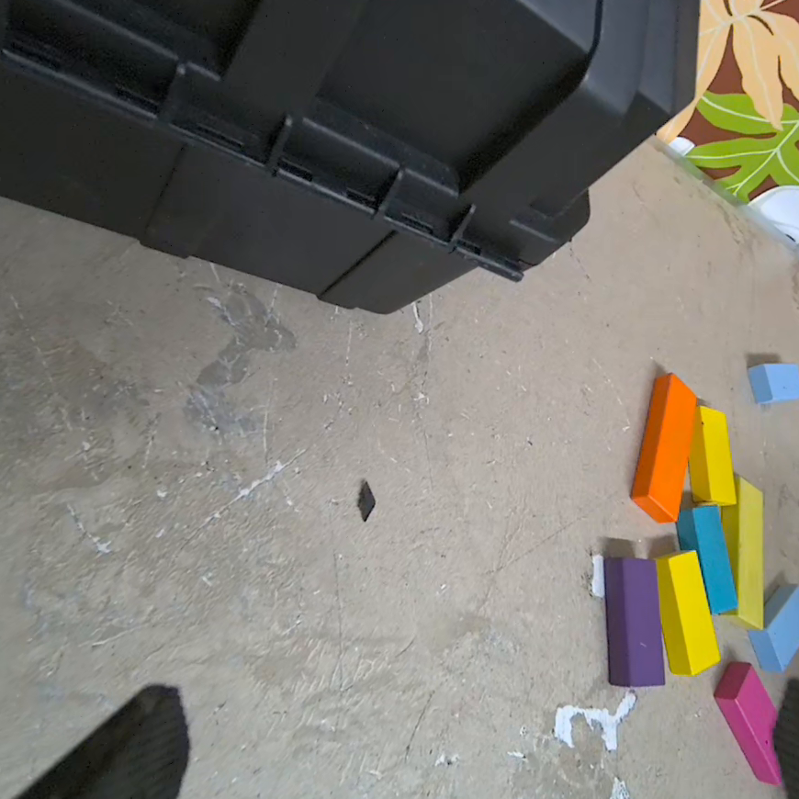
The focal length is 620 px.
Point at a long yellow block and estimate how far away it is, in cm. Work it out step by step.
Pixel: (714, 473)
Edges: (706, 406), (714, 503)
Span in the image = √((714 - 706)² + (503 - 406)²) = 97 px
Physical span ≈ 6.2 cm
Depth = focal length · physical span / span in the image = 620 · 6.2 / 97 = 39.6 cm
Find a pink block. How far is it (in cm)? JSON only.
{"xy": [745, 703], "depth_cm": 36.9}
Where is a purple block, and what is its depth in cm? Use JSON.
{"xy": [635, 602], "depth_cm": 33.1}
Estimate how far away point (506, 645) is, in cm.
28.9
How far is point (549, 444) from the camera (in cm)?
34.2
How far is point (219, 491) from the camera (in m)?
0.227
